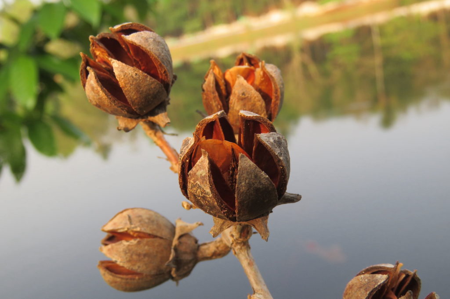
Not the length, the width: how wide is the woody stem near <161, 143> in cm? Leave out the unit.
0.2
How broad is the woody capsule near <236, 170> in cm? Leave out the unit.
2.1
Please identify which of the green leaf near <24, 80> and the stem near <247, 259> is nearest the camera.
stem
